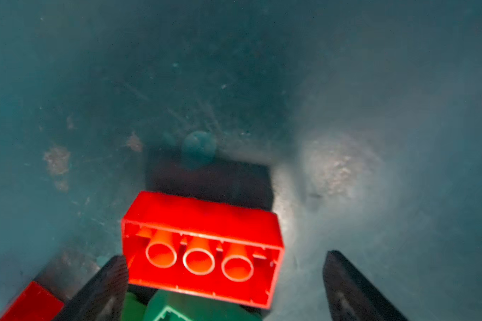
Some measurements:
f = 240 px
Operator: In gripper coordinates, how is the red brick at (x=203, y=229) offset from the fingertips?
Robot: Head 0.4 centimetres left, 1.6 centimetres up and 0.5 centimetres forward.
